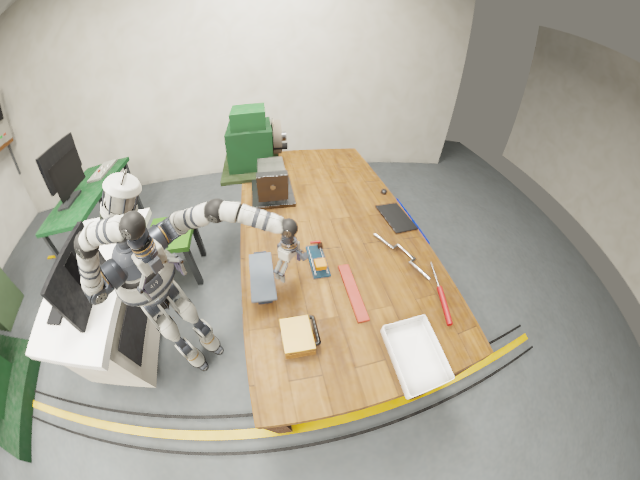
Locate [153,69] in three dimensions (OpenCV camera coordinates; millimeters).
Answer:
(-2083, -2133, 2106)

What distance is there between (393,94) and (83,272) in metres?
3.891

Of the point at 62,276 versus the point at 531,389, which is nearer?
the point at 62,276

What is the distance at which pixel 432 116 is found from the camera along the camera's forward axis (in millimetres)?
3482

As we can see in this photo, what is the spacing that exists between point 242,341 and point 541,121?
733.4 cm

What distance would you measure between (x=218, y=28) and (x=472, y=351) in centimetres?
369.5

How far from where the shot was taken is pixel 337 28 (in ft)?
7.668

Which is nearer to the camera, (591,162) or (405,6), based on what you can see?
(405,6)

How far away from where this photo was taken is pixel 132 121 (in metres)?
2.458

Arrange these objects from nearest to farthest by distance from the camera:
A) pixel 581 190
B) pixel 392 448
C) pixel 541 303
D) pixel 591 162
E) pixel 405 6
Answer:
pixel 392 448 → pixel 541 303 → pixel 405 6 → pixel 591 162 → pixel 581 190

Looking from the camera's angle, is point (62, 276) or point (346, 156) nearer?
point (62, 276)

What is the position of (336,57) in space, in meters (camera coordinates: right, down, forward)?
(0.214, -2.364, 2.626)

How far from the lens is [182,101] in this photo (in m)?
2.541

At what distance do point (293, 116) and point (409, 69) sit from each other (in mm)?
1855

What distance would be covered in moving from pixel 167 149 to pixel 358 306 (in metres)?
3.399

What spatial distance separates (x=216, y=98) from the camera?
8.729 ft

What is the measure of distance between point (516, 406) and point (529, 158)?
6.075 m

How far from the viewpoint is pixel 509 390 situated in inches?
53.41

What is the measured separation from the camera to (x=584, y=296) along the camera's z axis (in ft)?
6.573

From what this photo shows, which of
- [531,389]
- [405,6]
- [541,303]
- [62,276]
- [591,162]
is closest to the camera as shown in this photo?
[62,276]

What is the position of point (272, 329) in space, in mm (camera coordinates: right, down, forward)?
(-182, 343, 901)

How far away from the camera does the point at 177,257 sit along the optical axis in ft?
2.072

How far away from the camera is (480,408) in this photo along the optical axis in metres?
1.293
